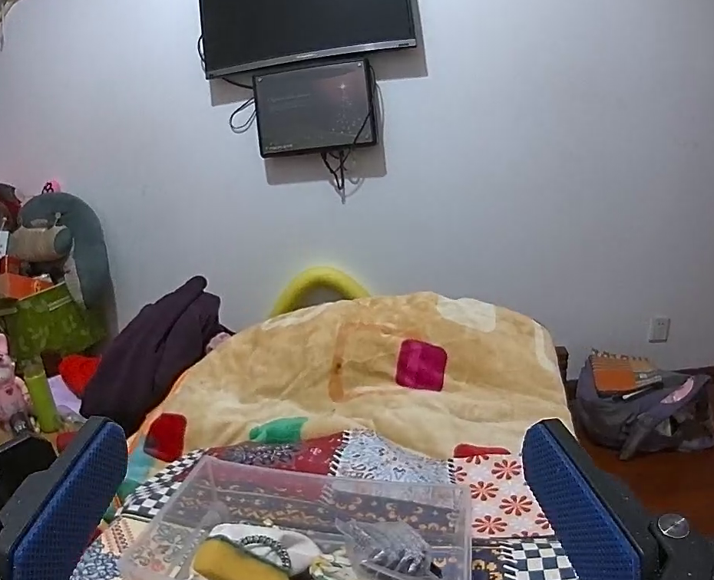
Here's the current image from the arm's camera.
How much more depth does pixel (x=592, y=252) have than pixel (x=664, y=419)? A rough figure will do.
Pixel (x=592, y=252) is farther by 0.3 m.
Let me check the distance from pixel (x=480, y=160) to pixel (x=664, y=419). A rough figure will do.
roughly 1.0 m
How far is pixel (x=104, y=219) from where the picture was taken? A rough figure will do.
Around 1.8 m.
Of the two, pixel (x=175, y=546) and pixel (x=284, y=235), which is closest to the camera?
That's pixel (x=175, y=546).
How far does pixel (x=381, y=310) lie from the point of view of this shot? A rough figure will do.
About 0.9 m.
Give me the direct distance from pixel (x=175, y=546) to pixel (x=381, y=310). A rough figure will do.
approx 0.6 m
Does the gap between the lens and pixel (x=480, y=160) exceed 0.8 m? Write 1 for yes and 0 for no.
1
